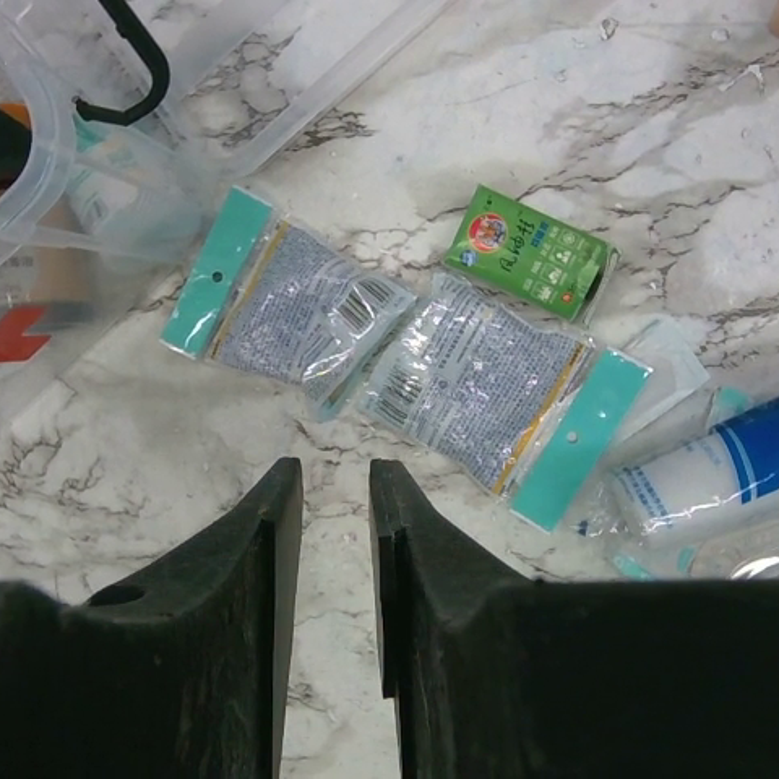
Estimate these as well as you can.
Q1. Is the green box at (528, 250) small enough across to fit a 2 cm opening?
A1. no

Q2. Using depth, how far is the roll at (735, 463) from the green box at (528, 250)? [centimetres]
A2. My estimate is 10.7 cm.

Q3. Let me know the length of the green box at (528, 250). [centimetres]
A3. 6.0 cm end to end.

